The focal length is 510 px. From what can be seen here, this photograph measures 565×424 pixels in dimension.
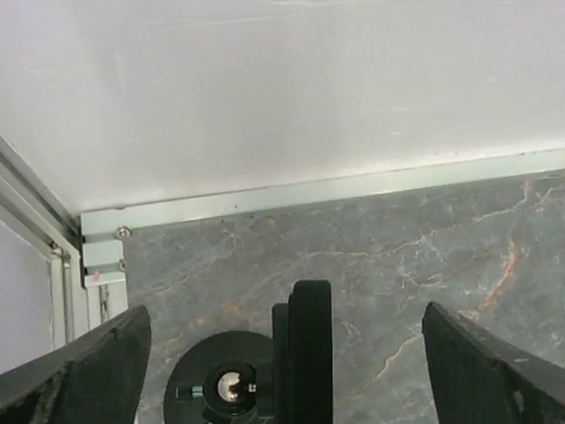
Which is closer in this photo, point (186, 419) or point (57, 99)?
point (57, 99)

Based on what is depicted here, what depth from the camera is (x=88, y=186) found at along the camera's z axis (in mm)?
420

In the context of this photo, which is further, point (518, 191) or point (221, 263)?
point (518, 191)

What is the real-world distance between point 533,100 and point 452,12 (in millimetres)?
151

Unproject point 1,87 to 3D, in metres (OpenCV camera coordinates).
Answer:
(-0.162, -0.071, 0.301)

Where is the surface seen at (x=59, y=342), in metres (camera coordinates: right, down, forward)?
(-0.186, 0.109, 0.418)

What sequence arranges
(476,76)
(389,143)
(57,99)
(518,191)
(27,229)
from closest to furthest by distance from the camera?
(57,99)
(476,76)
(27,229)
(389,143)
(518,191)

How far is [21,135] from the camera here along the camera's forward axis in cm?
34.4

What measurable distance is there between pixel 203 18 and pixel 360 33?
3.71 inches

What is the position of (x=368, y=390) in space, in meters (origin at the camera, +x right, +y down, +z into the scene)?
(0.069, 0.144, 0.398)

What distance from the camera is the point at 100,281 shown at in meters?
0.43

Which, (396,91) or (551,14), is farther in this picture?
(396,91)

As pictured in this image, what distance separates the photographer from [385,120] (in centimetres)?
40.6

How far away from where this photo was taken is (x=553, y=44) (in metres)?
0.35

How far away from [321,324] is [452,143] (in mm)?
347

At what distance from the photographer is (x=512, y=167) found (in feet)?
1.59

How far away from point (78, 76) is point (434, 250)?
313mm

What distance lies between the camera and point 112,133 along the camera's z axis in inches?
14.18

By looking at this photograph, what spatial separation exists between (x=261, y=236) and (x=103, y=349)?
0.33 m

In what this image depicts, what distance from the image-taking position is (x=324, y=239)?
447 millimetres

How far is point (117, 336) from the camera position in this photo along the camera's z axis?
4.75 inches

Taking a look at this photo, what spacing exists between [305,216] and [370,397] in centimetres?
16.3

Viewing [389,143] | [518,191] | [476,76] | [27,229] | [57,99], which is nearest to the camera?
[57,99]
